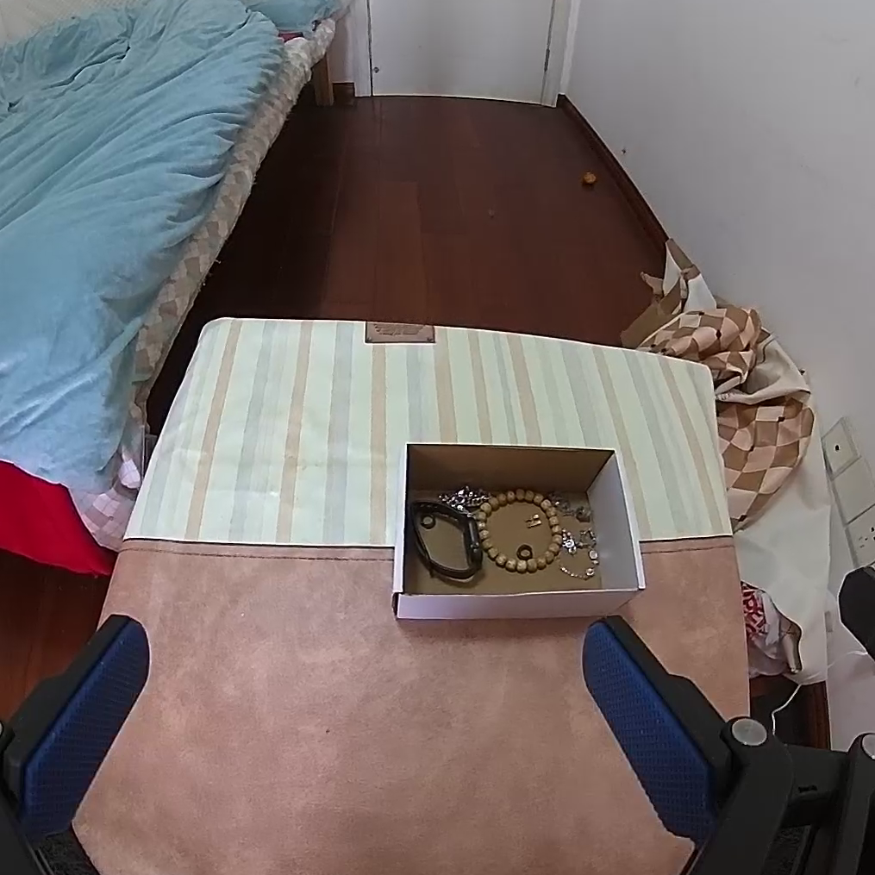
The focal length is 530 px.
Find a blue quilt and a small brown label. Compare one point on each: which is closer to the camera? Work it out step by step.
Blue quilt: pixel (64, 161), depth ≈ 62.3 cm
Small brown label: pixel (375, 332), depth ≈ 56.3 cm
Compare the depths: 56.3 < 62.3
Closer to the camera: small brown label
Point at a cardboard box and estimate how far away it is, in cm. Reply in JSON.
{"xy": [433, 468], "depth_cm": 42.9}
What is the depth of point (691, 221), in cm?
111.8
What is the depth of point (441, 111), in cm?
188.8
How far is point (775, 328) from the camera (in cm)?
83.4
